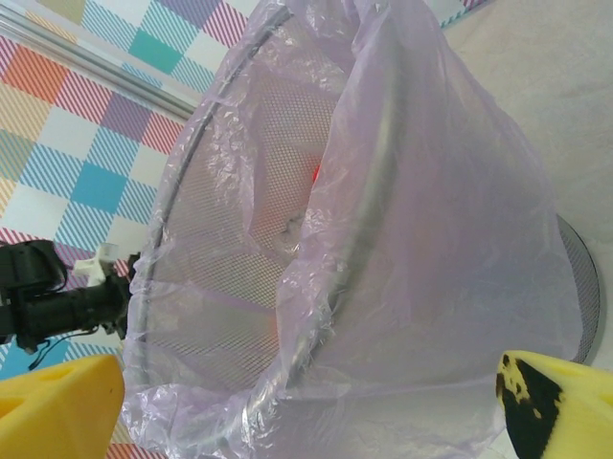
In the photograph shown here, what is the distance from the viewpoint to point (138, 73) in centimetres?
81.4

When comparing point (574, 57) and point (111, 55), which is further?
point (111, 55)

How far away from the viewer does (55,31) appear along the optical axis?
28.93 inches

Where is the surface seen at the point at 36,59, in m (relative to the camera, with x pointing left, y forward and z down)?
(0.527, 0.741, -0.341)

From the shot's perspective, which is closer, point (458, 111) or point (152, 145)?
point (458, 111)

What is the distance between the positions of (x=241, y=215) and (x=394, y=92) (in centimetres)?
24.1

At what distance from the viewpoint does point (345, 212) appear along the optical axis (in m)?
0.11

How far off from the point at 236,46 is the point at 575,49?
33.7 centimetres

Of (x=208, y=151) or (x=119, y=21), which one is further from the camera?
(x=119, y=21)

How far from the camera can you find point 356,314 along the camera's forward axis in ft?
0.35

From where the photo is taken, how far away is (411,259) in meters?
0.12

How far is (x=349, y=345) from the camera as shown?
0.11m

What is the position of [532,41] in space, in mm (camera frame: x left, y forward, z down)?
(-255, 414, -210)

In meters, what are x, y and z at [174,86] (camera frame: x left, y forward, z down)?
(0.285, 0.838, -0.324)

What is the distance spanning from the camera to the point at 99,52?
0.77 meters

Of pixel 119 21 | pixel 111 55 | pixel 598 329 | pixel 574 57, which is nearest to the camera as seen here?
pixel 598 329

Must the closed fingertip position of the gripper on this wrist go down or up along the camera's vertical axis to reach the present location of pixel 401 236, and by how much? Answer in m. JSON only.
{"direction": "up", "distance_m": 0.033}

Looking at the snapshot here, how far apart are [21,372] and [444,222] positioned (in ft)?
2.61

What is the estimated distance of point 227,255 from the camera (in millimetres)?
333

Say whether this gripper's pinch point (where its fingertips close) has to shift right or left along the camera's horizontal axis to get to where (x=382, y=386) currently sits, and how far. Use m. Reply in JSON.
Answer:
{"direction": "right", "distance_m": 0.022}

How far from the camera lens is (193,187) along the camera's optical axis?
32.7 cm

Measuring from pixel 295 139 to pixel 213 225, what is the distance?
10.4 centimetres

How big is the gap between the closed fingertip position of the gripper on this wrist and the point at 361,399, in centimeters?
2.7

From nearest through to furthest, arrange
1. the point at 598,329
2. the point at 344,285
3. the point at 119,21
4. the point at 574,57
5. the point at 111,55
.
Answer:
the point at 344,285, the point at 598,329, the point at 574,57, the point at 119,21, the point at 111,55

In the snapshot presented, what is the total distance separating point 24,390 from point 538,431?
104 mm

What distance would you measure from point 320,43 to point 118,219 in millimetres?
705

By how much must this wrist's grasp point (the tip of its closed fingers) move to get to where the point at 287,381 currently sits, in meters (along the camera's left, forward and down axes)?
(0.005, 0.012, 0.007)
